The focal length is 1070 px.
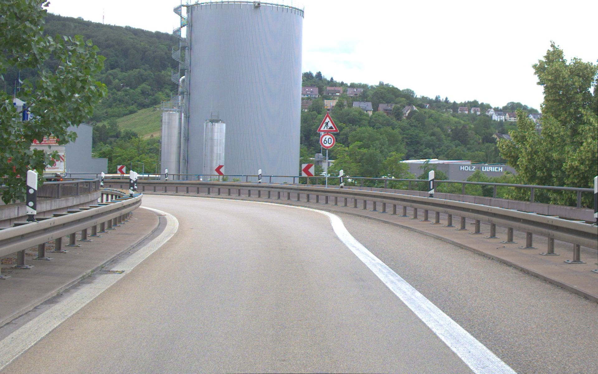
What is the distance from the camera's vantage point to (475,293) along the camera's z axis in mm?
13010

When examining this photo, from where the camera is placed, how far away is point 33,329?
9.79 metres

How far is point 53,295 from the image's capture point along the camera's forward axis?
1185 cm

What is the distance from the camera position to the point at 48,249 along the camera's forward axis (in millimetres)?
15487

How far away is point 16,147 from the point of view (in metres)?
14.5

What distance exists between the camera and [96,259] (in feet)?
54.0

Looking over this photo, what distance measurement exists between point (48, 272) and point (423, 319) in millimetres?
5677

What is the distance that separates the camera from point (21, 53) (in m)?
16.0

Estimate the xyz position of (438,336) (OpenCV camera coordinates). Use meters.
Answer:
(1.29, 1.39, 9.73)

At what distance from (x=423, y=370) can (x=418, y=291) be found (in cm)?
505

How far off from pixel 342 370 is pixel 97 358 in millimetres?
1921

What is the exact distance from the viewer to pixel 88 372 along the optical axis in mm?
7819

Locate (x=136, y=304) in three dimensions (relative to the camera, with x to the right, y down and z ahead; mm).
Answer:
(-1749, 1316, 11616)

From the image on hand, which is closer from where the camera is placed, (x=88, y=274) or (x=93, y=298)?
(x=93, y=298)

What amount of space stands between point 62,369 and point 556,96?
24824mm

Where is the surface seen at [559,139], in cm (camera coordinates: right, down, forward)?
(759, -125, 3088)

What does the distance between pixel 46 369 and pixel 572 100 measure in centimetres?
2528

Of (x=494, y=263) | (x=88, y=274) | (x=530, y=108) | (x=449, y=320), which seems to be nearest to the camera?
(x=449, y=320)

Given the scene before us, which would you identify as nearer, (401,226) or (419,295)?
(419,295)

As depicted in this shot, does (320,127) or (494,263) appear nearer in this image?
(494,263)

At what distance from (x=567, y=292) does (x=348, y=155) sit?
27.7 m

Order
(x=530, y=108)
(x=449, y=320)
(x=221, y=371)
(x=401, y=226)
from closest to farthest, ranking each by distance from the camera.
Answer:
(x=221, y=371) < (x=449, y=320) < (x=401, y=226) < (x=530, y=108)

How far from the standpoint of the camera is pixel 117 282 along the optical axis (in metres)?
13.9
